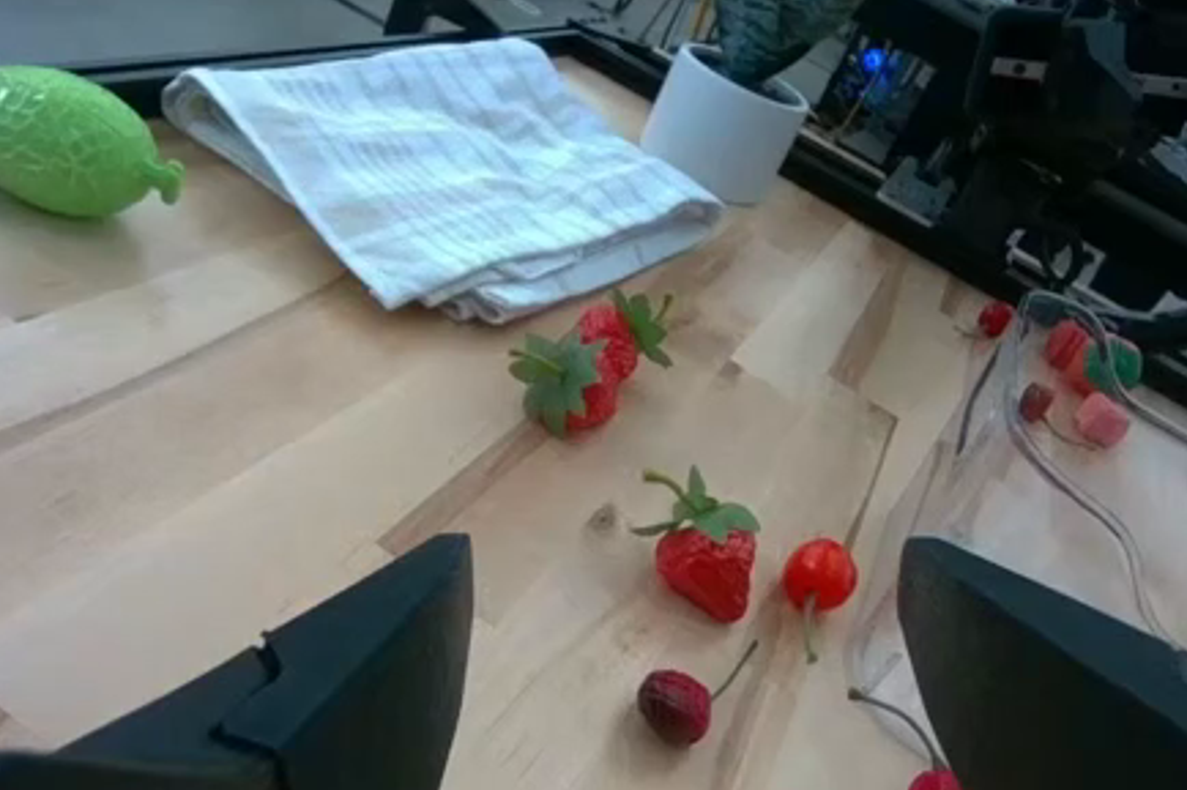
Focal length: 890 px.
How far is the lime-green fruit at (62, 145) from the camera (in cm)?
30.6
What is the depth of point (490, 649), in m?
0.238
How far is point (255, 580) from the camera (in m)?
0.223
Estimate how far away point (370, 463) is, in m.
0.269
